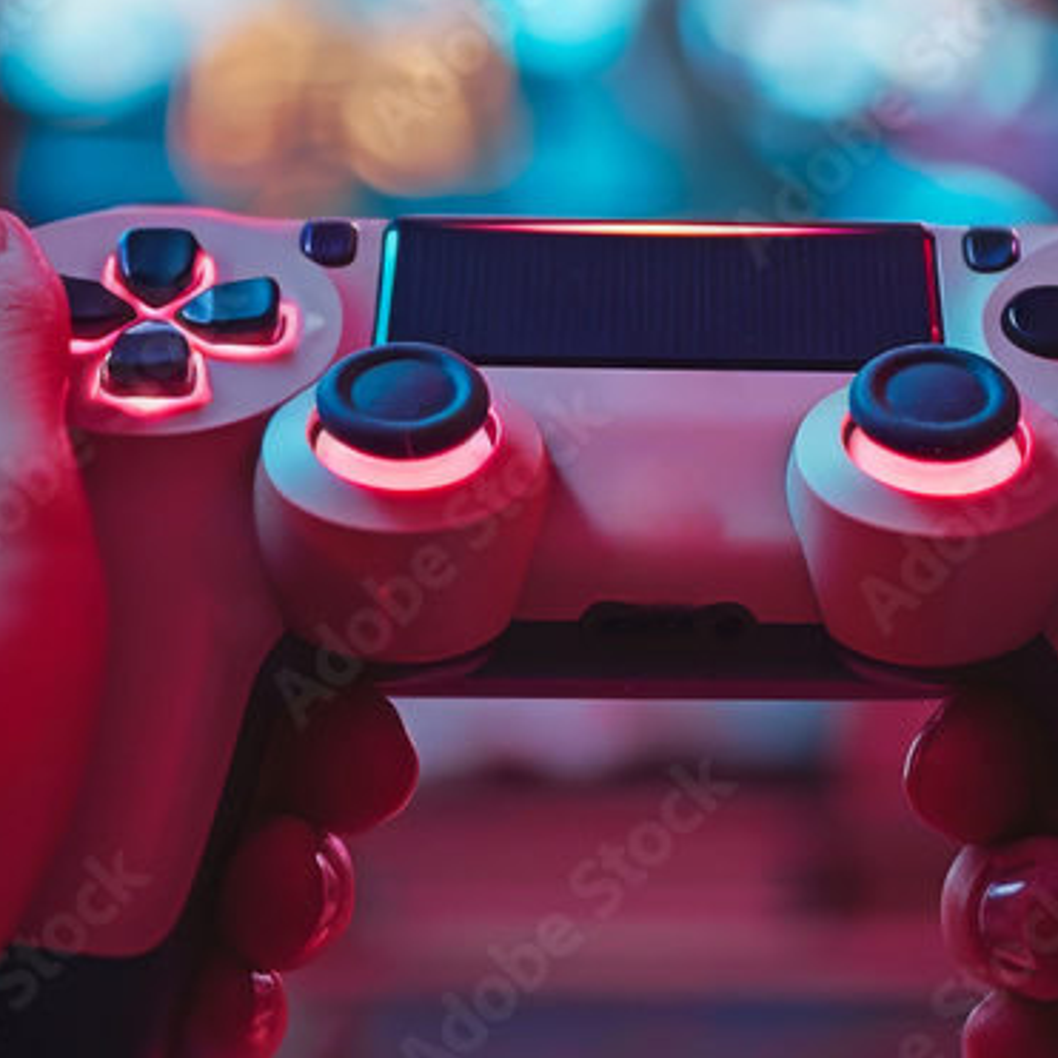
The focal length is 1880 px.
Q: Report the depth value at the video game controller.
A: 21 cm
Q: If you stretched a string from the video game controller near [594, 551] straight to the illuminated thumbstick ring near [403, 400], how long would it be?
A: 3 cm
